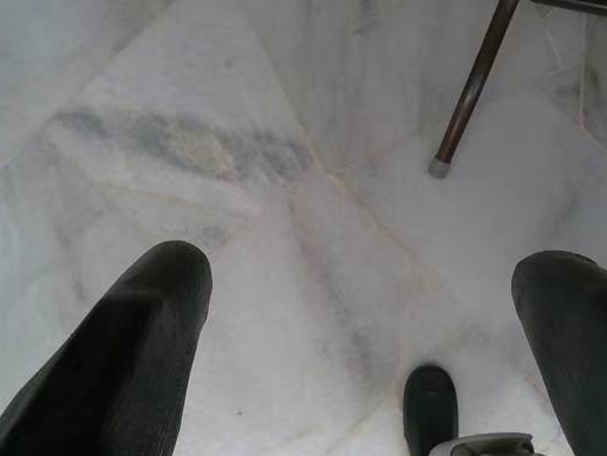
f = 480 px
Find the real distance, not the image one, between pixel x=119, y=176 and pixel x=487, y=297. In centimeters, please. Roughly is fine. Digits only.
=> 54
Please verify whether the lens is less than 30 cm from pixel x=587, y=168. True or false?
=> false
Estimate the distance that separates pixel x=487, y=278 and pixel x=477, y=139. In centimeters, please. Roughly is fine. Digits only.
=> 19
Tell me the distance between the camera and pixel x=119, y=176. In centimeters, please. Roughly is fine. Digits only.
=> 71
Estimate the distance between the camera and pixel x=487, y=278. In centimeters, please. Roughly is fine. Digits only.
=> 62
how far apart pixel x=587, y=168 and pixel x=82, y=199
In centimeters, please. Roughly is fine. Digits only.
=> 70
